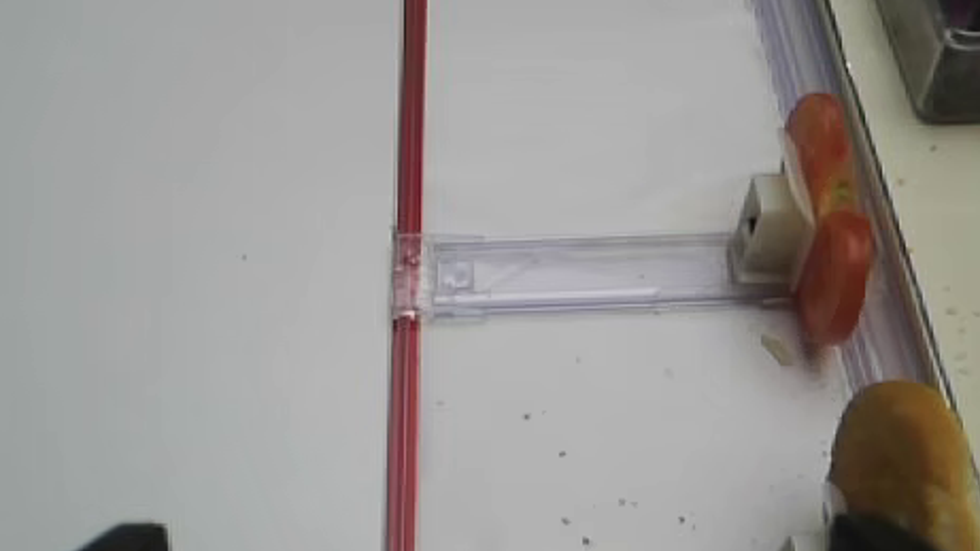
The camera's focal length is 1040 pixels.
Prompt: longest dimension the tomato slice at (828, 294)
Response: About 1.9 inches, I think.

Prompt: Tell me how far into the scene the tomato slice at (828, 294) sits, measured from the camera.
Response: That's 13.7 inches.

